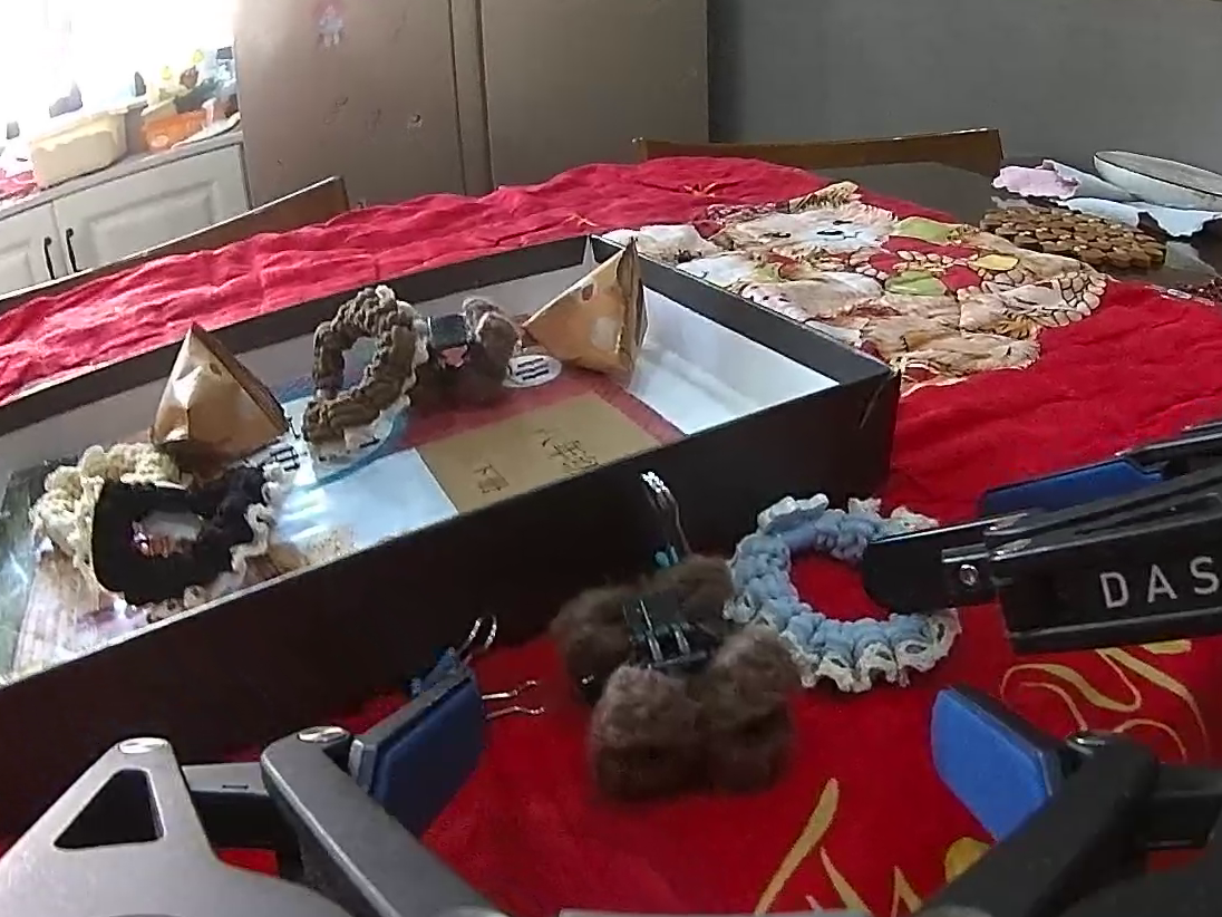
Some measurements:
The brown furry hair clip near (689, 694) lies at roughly 0.16 m from the camera.
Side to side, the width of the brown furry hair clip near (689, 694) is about 0.04 m.
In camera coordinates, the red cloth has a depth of 0.16 m.
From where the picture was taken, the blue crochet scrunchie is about 0.19 m away.
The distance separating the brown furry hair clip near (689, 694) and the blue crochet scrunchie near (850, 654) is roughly 0.05 m.
